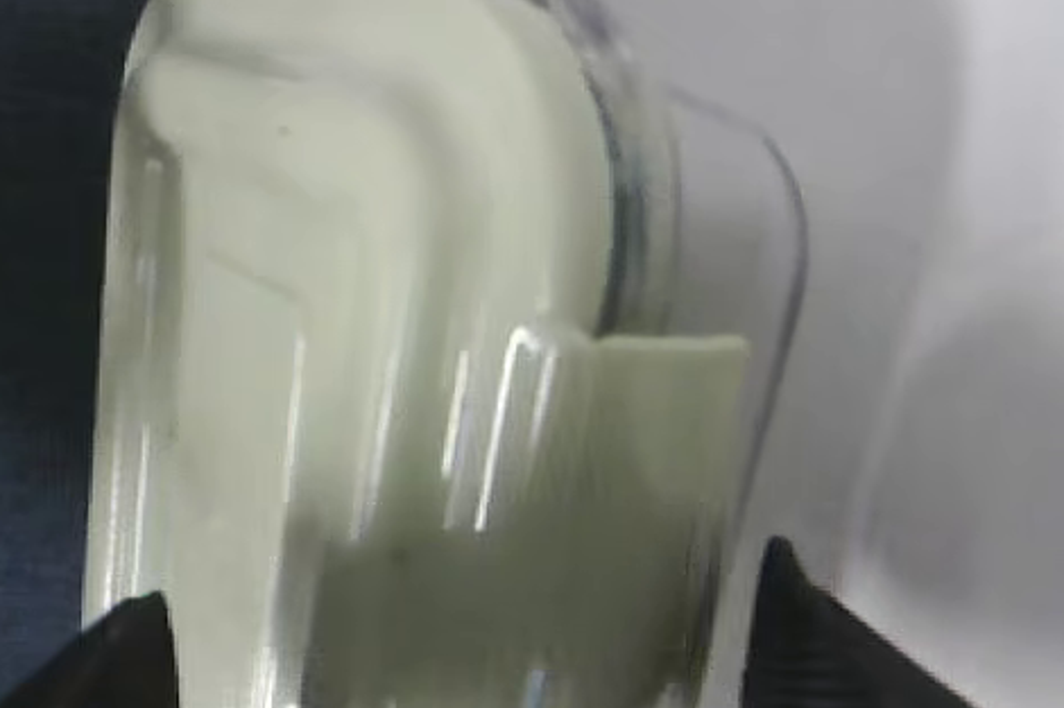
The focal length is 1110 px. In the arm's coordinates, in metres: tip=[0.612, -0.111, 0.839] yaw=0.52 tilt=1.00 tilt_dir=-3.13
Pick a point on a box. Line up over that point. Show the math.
Box: at (401, 444)
Spot straight below the gripper: (463, 658)
Gap right in the image ≈ 0.007 m, after correcting for the viewing angle (in raw pixels, the point is left of the landing spot)
Gap up in the image ≈ 0.024 m
Image right, in the arm's axes = (cos(yaw), sin(yaw)) = (cos(0.52), sin(0.52)) = (0.868, 0.497)
Image up, in the arm's axes = (-sin(yaw), cos(yaw)) = (-0.497, 0.868)
Move = gap right × image right + gap up × image up = 0.007 × (0.868, 0.497) + 0.024 × (-0.497, 0.868) = (-0.006, 0.024) m
New position = tip + move = (0.612, -0.111) + (-0.006, 0.024) = (0.606, -0.087) m
Length of the move = √((-0.006)² + 0.024²) = 0.025 m
Already lined up (within 0.02 m)? 0.025 ≥ 0.02, so no
